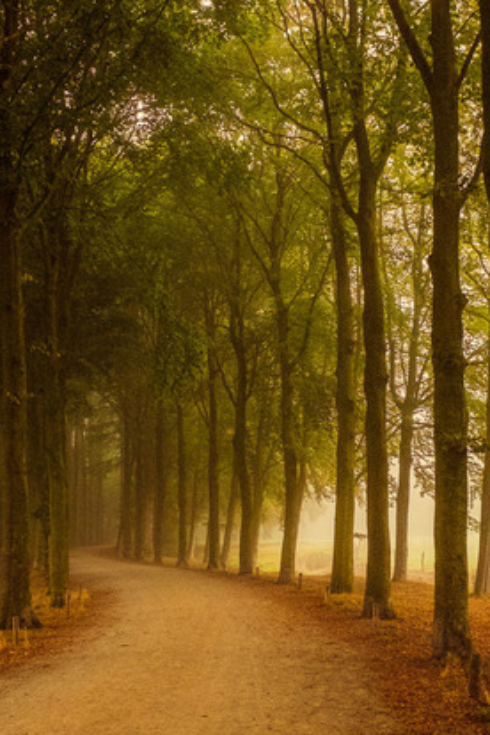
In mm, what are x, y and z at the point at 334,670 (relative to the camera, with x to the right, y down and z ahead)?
(1408, 4813, 12427)

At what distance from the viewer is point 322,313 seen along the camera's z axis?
29.3 metres

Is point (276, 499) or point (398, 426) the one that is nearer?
point (398, 426)

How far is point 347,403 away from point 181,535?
1976 cm

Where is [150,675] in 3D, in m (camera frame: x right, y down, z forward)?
(-1.50, 4.81, 11.98)

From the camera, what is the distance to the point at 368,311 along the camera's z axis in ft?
56.4

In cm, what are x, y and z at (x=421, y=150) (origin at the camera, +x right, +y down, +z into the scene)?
(379, -471, 1674)

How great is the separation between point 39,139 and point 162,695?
34.4ft

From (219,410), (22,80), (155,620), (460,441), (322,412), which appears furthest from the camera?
(219,410)

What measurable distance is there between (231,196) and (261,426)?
12.6 metres

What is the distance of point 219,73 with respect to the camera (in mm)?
20652

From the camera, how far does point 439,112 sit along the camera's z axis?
1207 cm

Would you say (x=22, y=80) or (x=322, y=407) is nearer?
(x=22, y=80)

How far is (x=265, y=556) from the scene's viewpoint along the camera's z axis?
68944mm

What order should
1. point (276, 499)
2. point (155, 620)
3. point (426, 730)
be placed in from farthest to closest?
point (276, 499) → point (155, 620) → point (426, 730)

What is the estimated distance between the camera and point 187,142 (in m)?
20.6

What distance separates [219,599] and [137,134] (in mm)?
13091

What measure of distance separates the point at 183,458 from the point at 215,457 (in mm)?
3360

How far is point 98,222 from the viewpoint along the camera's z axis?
1902 centimetres

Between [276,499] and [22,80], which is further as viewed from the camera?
[276,499]

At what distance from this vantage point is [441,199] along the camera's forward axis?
40.8 feet

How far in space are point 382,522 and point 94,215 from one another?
1004 cm

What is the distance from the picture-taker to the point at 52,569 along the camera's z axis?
21.1m
